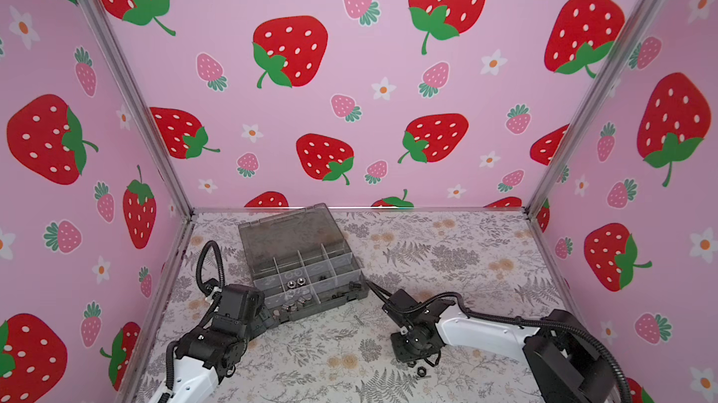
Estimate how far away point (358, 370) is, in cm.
89.1
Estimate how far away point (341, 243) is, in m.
1.104
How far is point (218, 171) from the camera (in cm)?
114.7
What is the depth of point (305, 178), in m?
1.171
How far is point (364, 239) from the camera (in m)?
1.158
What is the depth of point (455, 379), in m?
0.878
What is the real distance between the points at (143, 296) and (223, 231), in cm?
30.0
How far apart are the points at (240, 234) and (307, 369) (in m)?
0.490
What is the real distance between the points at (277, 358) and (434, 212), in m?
0.697
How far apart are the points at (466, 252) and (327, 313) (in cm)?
47.6
